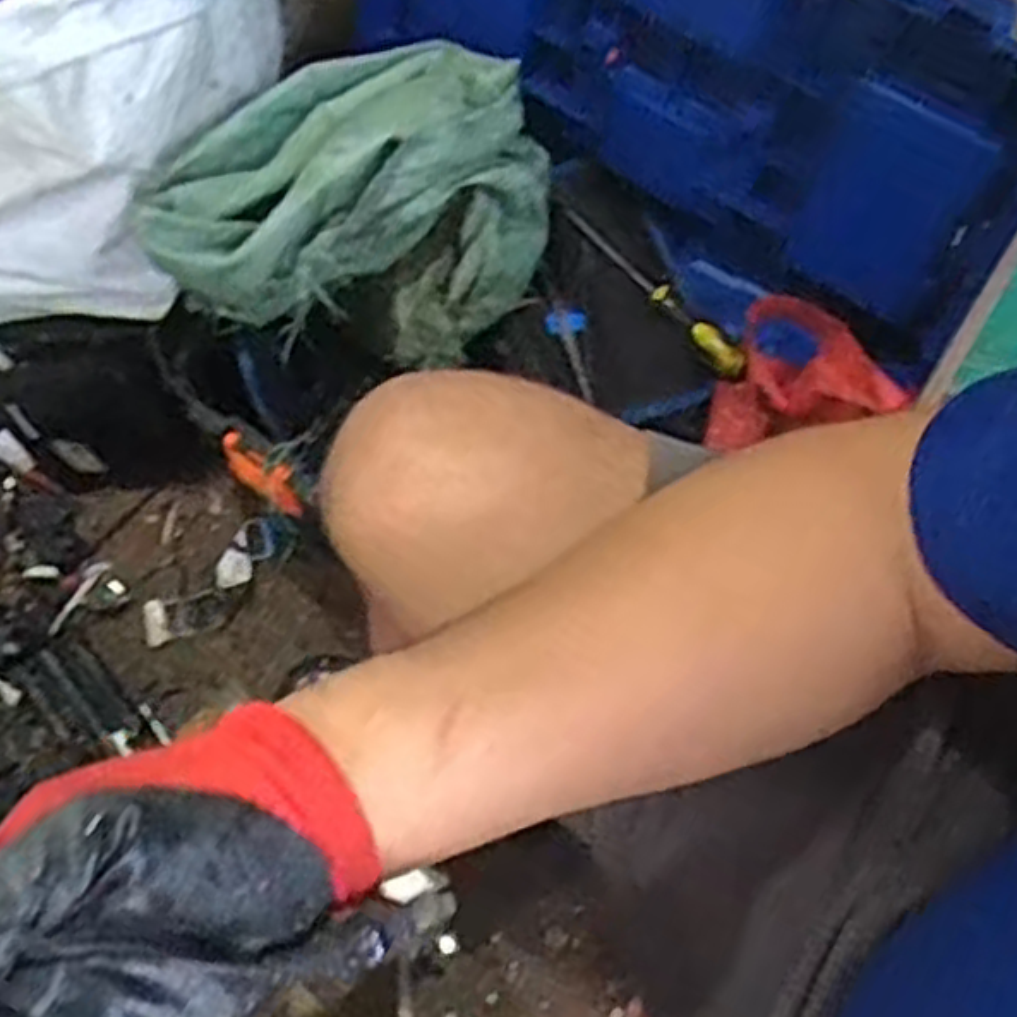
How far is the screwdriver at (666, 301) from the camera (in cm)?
79.7
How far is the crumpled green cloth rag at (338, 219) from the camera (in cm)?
72.4
